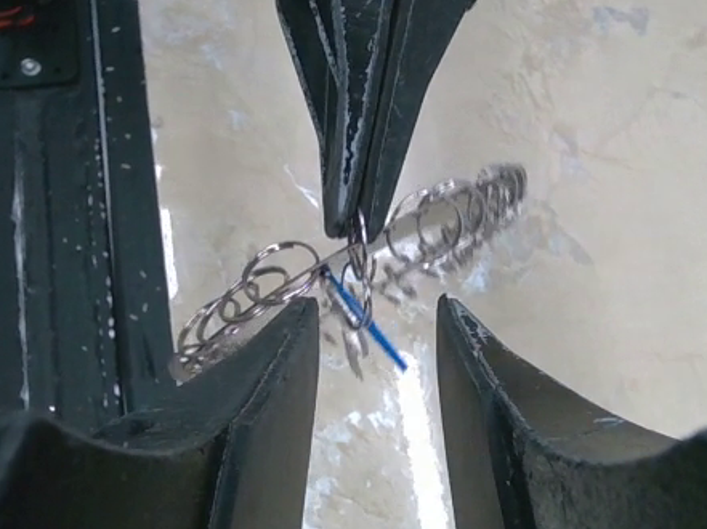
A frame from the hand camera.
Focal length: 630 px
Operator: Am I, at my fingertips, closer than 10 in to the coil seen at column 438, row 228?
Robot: Nope
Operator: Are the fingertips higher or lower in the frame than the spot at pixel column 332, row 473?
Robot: Higher
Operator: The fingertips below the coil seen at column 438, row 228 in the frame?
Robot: Yep
